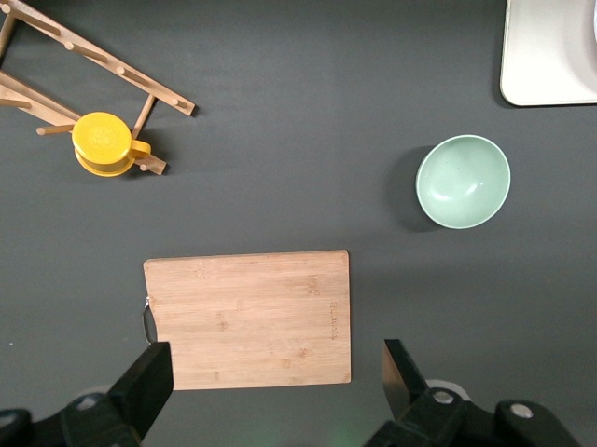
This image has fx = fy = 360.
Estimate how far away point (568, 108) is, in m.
0.543
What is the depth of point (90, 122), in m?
0.442
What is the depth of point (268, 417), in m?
0.657
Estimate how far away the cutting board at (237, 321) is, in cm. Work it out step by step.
Actual span ≈ 32.4 cm
Opposite edges: (155, 325), (349, 316)
Apparent span = √((349 − 155)² + (325 − 316)²) = 194 px
Depth = focal length × actual span ÷ apparent span = 360 × 32.4 ÷ 194 = 60.1 cm
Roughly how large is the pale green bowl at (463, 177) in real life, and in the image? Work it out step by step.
Actual span ≈ 13.4 cm
Opposite edges: (429, 216), (498, 147)
Apparent span = √((498 − 429)² + (216 − 147)²) = 98 px
